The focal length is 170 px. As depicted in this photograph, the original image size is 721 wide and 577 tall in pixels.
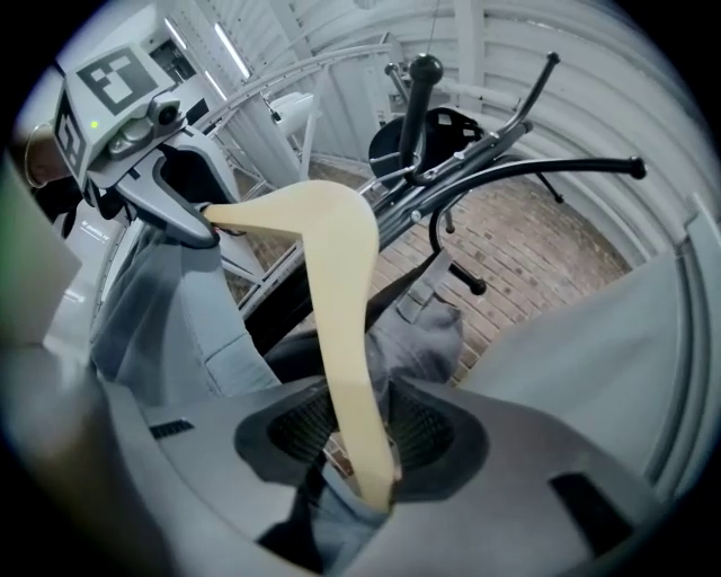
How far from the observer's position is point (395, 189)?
170 millimetres

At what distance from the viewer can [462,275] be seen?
186 millimetres

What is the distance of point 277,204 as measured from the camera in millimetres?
107

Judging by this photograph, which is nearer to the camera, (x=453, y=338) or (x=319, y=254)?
(x=319, y=254)

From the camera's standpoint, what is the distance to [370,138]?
2.288 feet

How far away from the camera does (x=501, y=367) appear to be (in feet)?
0.937

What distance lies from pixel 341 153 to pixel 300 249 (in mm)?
780

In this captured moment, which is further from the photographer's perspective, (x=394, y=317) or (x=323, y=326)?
(x=394, y=317)

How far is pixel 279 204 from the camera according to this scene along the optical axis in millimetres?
107

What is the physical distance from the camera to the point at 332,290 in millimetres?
97

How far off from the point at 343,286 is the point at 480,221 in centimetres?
87.8

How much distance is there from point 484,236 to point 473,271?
0.197 m

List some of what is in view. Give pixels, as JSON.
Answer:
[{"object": "wooden hanger", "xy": [339, 294]}, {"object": "grey garment", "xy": [169, 316]}]

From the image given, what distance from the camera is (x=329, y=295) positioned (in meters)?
0.097

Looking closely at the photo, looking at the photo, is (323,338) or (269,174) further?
(269,174)

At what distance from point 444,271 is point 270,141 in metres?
0.763

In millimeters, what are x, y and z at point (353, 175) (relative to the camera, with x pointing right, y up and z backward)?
(-56, 759, -1028)

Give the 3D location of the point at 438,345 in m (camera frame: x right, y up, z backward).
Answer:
(0.066, -0.050, -0.134)
